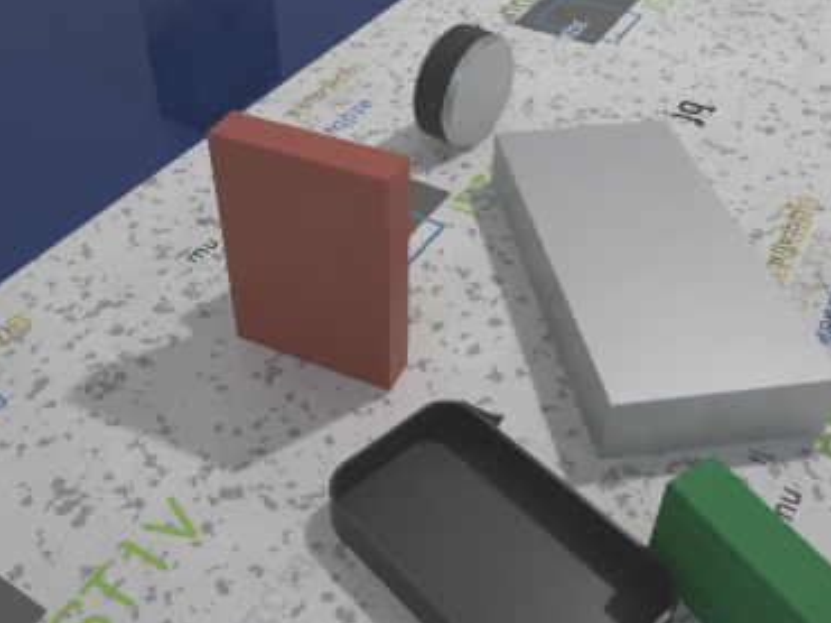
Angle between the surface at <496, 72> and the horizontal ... 90°
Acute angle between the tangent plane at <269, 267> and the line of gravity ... 0°
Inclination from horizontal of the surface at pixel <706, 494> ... 0°
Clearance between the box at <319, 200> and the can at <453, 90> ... 18.7 cm
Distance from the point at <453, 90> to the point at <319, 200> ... 22.4 cm
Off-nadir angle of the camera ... 47°
